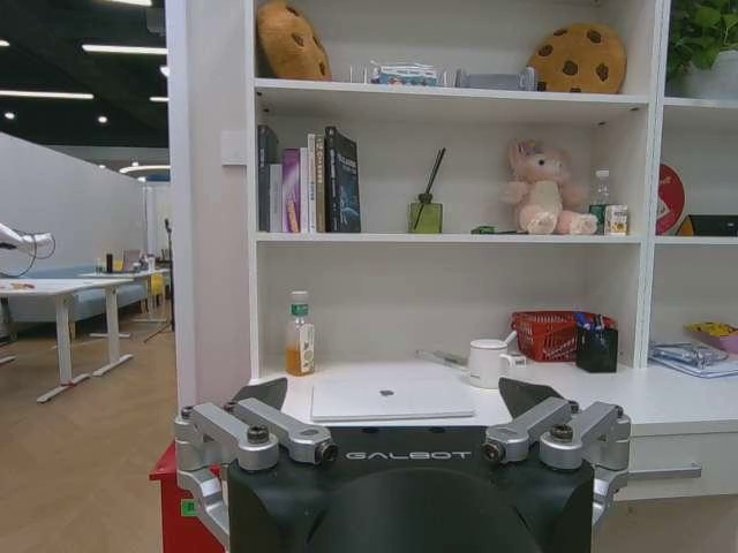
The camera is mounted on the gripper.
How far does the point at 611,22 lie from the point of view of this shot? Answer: 125.8 cm
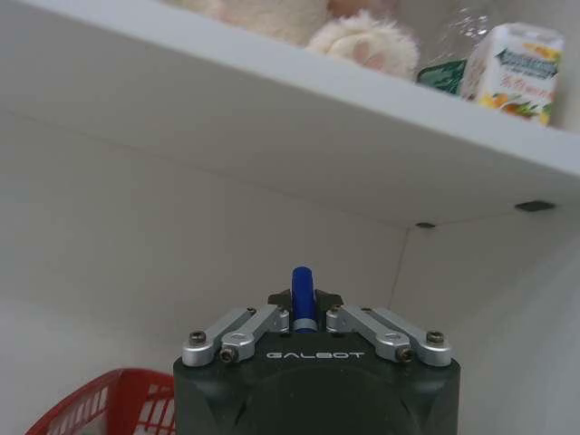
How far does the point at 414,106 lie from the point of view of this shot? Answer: 15.3 cm
